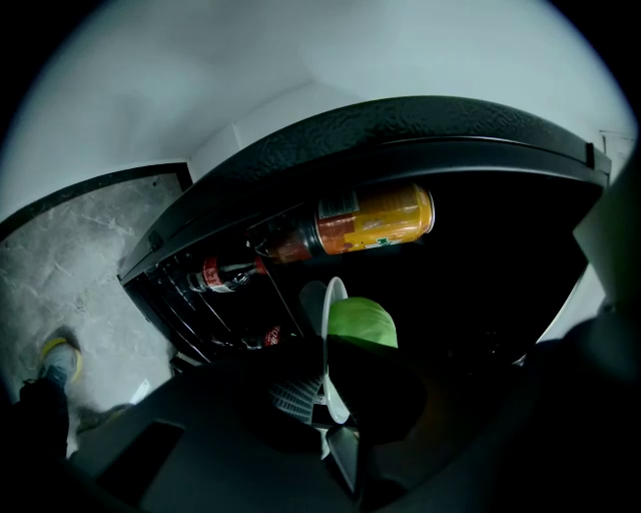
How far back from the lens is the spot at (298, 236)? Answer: 15.0cm
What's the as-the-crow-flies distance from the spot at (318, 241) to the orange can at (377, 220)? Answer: 5.8cm
